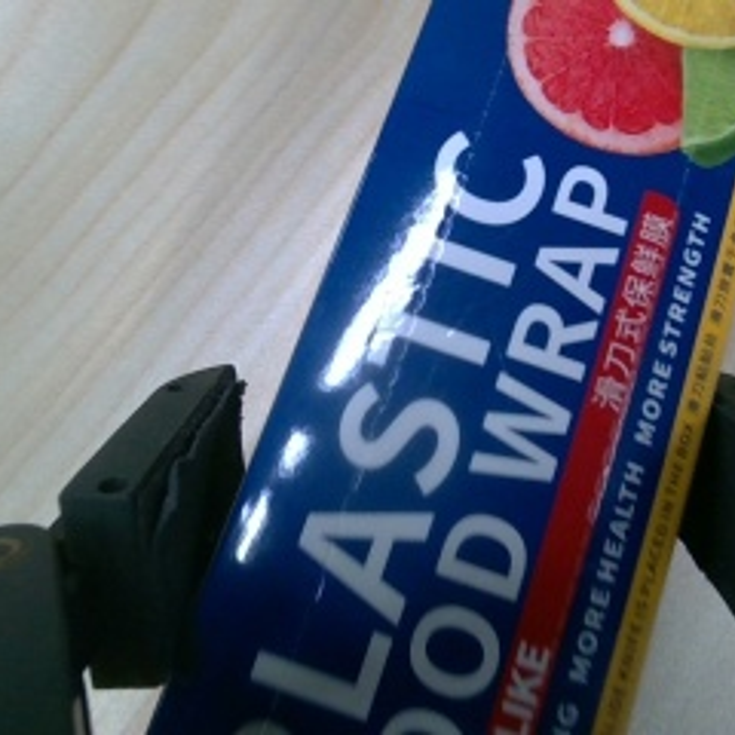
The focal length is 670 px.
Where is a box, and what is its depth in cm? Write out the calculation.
Location: (430, 589)
Endpoints: (307, 321), (704, 425)
Size in the image = sqrt((704 - 307)^2 + (425 - 321)^2) = 410 px
True size: about 4.7 cm
Depth = focal length * true size / size in the image = 670 * 4.7 / 410 = 7.7 cm
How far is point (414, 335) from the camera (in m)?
0.075
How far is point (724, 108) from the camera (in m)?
0.080
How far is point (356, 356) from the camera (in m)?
0.075
